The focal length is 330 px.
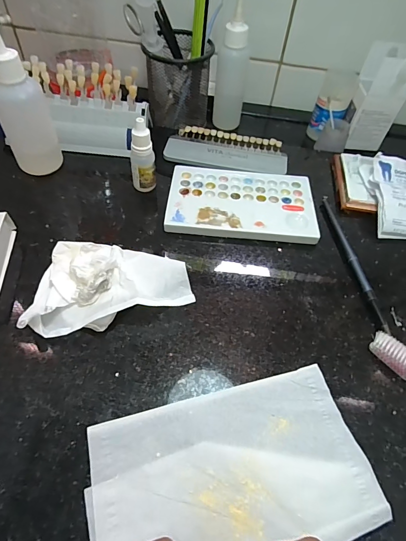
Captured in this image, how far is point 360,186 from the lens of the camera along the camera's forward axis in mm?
369

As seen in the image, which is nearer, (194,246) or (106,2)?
(194,246)

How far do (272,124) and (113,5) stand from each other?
0.282 metres

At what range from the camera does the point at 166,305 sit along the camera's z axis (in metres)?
0.254

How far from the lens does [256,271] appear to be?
30.8cm

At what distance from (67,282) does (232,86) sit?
1.120 ft

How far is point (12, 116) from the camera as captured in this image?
0.313 metres

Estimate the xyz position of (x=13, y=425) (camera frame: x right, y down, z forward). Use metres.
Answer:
(-0.126, 0.103, 0.219)

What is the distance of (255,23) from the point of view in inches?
21.88

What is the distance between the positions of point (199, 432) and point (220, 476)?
2.9 cm

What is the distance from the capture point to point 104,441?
8.44 inches

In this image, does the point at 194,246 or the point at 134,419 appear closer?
the point at 134,419

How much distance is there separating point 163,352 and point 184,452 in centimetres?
7.1

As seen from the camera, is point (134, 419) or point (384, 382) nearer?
point (134, 419)

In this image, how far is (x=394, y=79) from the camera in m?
0.387

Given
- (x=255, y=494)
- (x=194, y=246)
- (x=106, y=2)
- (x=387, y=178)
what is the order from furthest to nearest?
(x=106, y=2) → (x=387, y=178) → (x=194, y=246) → (x=255, y=494)

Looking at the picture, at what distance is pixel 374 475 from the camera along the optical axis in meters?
0.210

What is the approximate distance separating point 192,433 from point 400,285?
232 millimetres

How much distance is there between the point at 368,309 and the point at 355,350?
0.043 meters

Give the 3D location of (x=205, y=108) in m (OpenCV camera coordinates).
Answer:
(0.003, -0.226, 0.457)

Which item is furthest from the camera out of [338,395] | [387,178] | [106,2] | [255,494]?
[106,2]

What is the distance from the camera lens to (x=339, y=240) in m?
0.330

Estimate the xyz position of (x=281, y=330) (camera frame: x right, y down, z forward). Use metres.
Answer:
(0.065, 0.050, 0.273)
